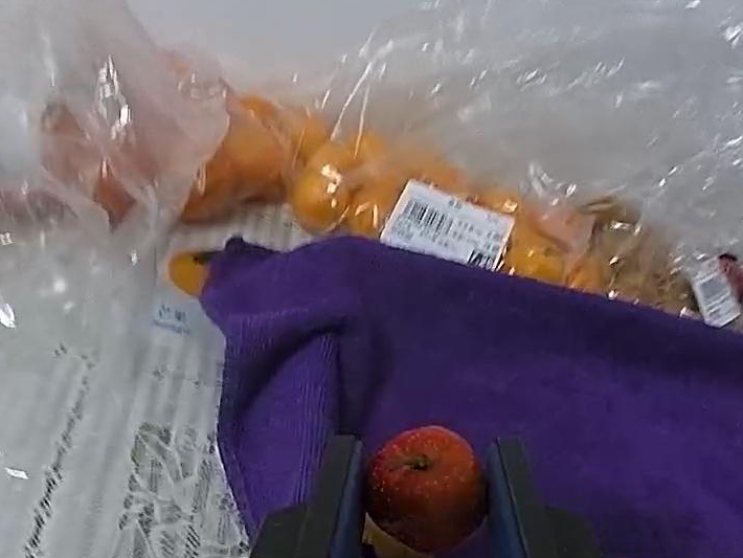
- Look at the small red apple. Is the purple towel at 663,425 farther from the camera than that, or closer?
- Farther.
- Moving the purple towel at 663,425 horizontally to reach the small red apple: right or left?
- Left.
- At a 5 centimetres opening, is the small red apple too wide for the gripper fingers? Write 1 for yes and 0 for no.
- 0
